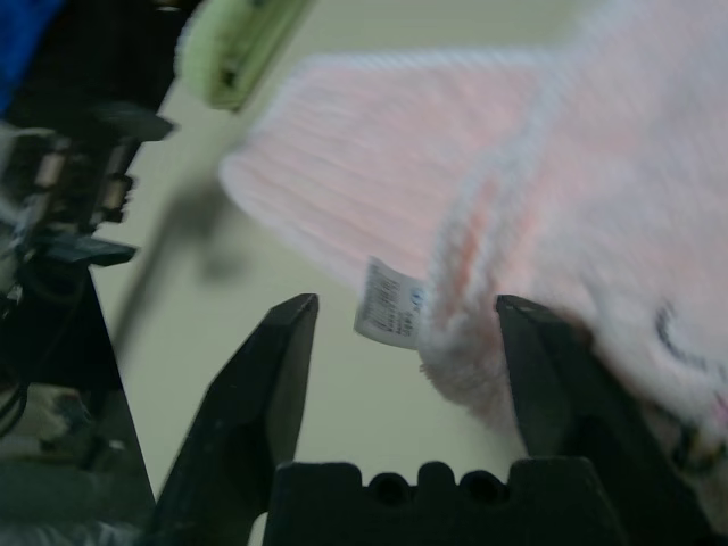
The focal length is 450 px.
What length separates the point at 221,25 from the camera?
0.369m

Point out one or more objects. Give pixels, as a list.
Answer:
- small white tag (388, 302)

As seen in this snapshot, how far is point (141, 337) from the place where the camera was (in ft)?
1.231

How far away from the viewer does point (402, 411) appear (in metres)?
0.173

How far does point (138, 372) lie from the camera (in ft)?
1.149

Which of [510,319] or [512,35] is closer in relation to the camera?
[510,319]

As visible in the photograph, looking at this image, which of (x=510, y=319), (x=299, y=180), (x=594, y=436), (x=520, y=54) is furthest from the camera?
(x=299, y=180)

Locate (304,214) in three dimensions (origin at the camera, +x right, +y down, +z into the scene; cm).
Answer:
(-3.0, -3.5, 25.9)

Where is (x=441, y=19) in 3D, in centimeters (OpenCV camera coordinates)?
(4.9, -14.7, 25.4)

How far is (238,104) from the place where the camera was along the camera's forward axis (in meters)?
0.403

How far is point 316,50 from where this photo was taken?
0.358 meters

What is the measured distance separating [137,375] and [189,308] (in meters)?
0.074

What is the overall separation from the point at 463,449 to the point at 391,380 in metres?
0.042

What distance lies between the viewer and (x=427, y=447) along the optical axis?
0.159 metres

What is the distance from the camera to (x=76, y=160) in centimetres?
29.1

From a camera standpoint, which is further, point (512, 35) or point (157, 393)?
point (157, 393)

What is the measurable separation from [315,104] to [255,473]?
264 mm

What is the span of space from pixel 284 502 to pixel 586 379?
0.203 ft
